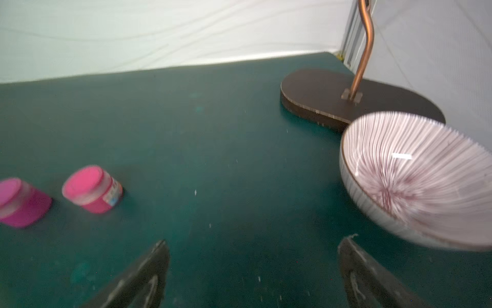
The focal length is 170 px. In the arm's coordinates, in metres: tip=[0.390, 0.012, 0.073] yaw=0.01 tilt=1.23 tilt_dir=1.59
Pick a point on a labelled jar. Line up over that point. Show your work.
Labelled jar: pixel (93, 189)
Spot straight below the gripper: (255, 276)
Gap right in the picture: about -0.157 m
Gap up in the picture: about 0.061 m
Picture right, in the arm's axes = (cos(yaw), sin(yaw)) = (cos(0.01), sin(0.01)) = (1.000, 0.010)
Picture up, in the arm's axes = (-sin(yaw), cos(yaw)) = (-0.010, 1.000)
Move = gap right * picture right + gap up * picture up = -0.157 * (1.000, 0.010) + 0.061 * (-0.010, 1.000) = (-0.158, 0.059) m
New position = tip + move = (0.390, 0.012) + (-0.158, 0.059) = (0.232, 0.071) m
Length of the move = sqrt((-0.158)^2 + 0.059^2) = 0.169 m
Lined up already (within 0.02 m)? 0.169 >= 0.02, so no
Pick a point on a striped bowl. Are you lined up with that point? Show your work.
Striped bowl: pixel (425, 181)
Spot straight below the gripper: (255, 276)
Gap right in the picture: about 0.162 m
Gap up in the picture: about 0.063 m
Picture right, in the arm's axes = (cos(yaw), sin(yaw)) = (cos(0.01), sin(0.01)) = (1.000, 0.010)
Picture up, in the arm's axes = (-sin(yaw), cos(yaw)) = (-0.010, 1.000)
Move = gap right * picture right + gap up * picture up = 0.162 * (1.000, 0.010) + 0.063 * (-0.010, 1.000) = (0.161, 0.065) m
New position = tip + move = (0.390, 0.012) + (0.161, 0.065) = (0.551, 0.077) m
Length of the move = sqrt(0.161^2 + 0.065^2) = 0.174 m
Lined up (within 0.02 m)? 0.174 >= 0.02, so no
